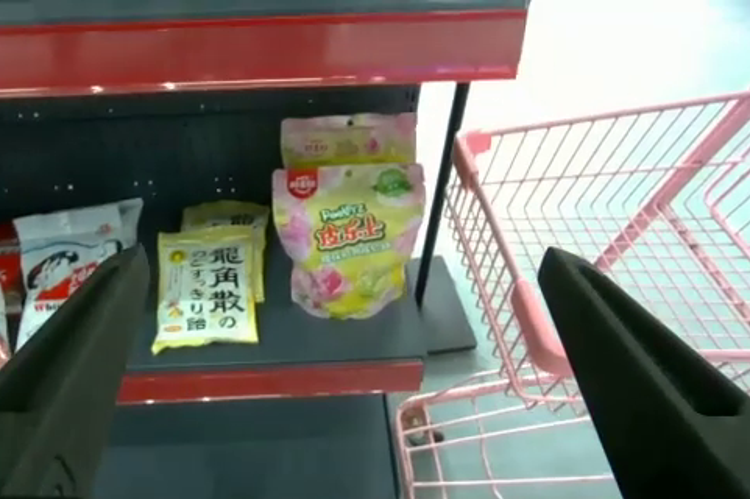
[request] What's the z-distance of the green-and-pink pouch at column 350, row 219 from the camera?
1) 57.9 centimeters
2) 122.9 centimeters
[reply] 1
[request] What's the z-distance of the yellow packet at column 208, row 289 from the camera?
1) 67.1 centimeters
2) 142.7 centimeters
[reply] 1
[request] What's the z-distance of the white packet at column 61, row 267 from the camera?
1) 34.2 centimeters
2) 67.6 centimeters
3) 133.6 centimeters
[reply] 2
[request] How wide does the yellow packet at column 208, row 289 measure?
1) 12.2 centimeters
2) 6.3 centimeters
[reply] 1
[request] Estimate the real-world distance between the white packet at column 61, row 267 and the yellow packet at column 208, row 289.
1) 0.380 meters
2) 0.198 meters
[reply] 2
